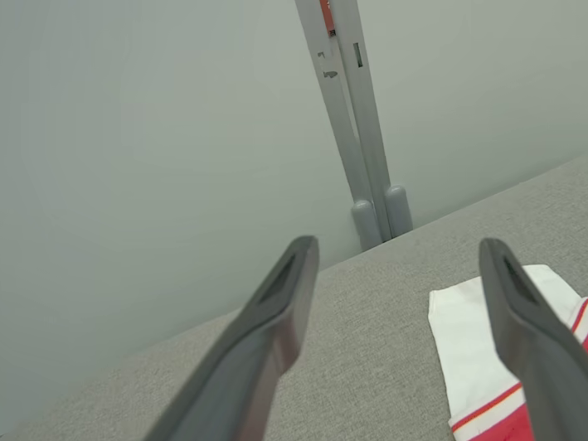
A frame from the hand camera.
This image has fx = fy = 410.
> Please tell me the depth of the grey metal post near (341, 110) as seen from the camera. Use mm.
634 millimeters
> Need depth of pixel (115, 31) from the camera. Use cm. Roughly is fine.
52 centimeters
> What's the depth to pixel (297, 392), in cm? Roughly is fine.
33 centimeters
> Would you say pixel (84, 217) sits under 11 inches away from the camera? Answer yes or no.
no
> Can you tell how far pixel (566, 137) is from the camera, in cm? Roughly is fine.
77 centimeters
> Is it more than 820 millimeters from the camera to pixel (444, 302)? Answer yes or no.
no
